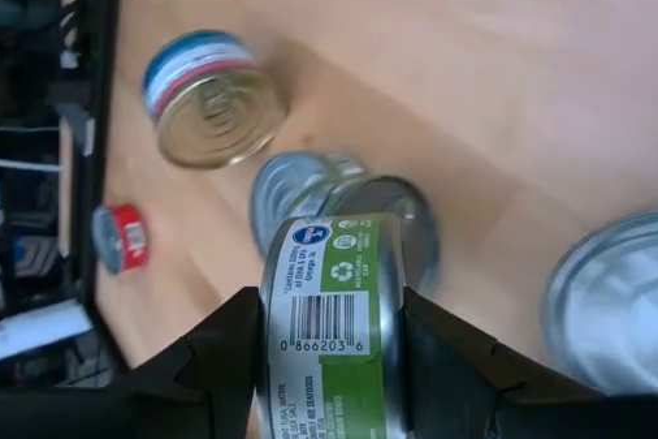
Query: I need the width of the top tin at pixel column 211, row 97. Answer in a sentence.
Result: For the top tin at pixel column 211, row 97, the width is 7.1 centimeters.
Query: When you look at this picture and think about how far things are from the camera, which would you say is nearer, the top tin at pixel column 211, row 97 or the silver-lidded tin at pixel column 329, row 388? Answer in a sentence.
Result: The top tin at pixel column 211, row 97 and the silver-lidded tin at pixel column 329, row 388 differ in depth, and the closer of them is the silver-lidded tin.
